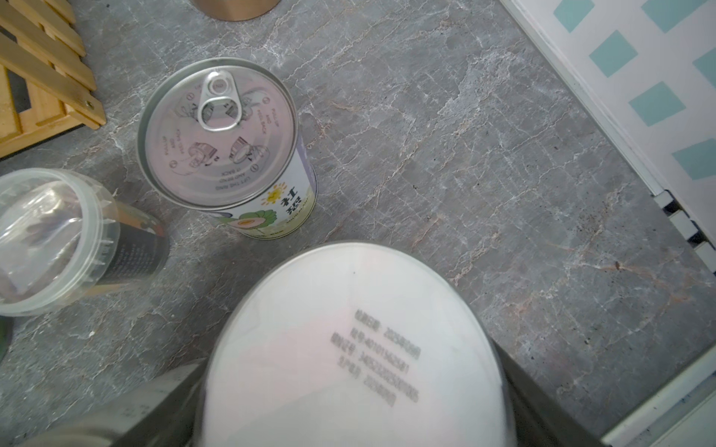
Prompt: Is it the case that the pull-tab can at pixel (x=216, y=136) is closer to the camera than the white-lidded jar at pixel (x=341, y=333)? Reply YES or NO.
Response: NO

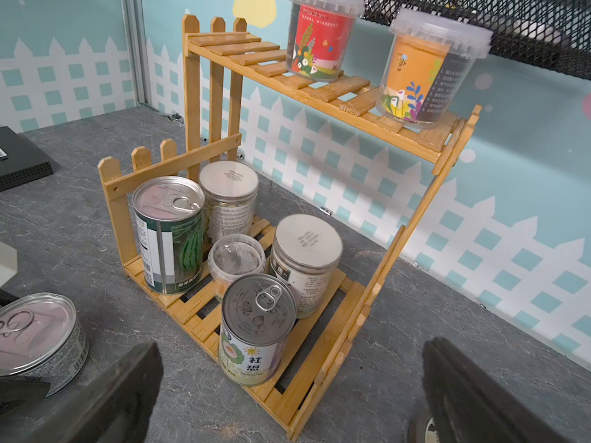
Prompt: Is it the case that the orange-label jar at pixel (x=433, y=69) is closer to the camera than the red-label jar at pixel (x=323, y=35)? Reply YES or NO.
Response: YES

